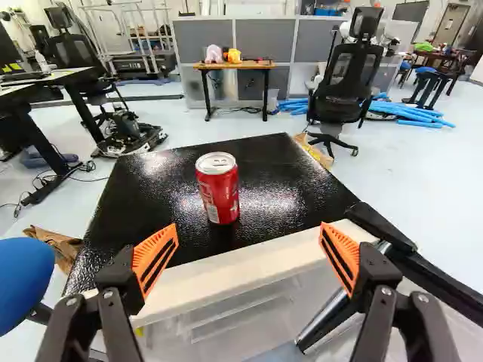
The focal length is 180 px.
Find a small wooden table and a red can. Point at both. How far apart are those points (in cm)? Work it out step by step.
Small wooden table: at (235, 65), depth: about 221.6 cm
Red can: at (217, 187), depth: about 24.2 cm
Gap in the image plane: about 152.1 cm
Depth gap = 221.6 - 24.2 = 197.4 cm
Distance = sqrt(gap in the image plane^2 + depth gap^2) = sqrt(152.1^2 + 197.4^2) = 249.2 cm
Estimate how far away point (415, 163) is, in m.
1.89
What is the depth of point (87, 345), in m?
0.10
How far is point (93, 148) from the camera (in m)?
2.06
